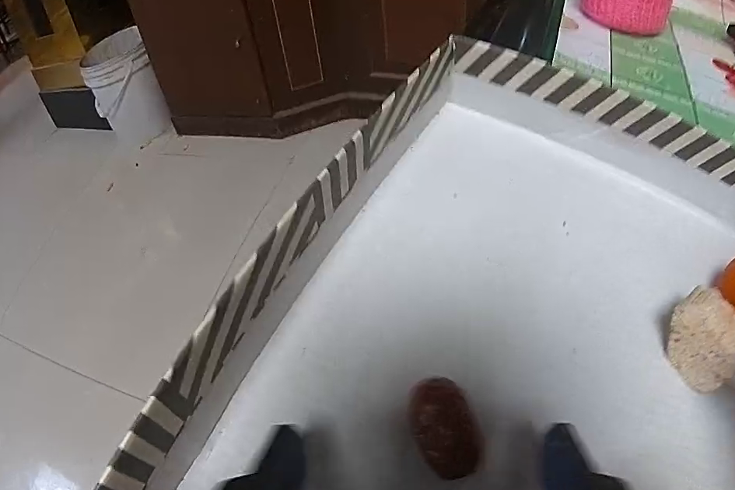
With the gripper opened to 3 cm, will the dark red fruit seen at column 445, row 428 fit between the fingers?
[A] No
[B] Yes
B
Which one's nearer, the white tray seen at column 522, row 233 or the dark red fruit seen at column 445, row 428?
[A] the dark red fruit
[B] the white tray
A
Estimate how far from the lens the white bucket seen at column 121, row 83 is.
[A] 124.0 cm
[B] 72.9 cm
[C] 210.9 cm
A
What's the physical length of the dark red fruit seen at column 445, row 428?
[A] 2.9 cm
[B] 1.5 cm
A
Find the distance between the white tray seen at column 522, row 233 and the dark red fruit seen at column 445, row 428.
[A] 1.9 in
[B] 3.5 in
B
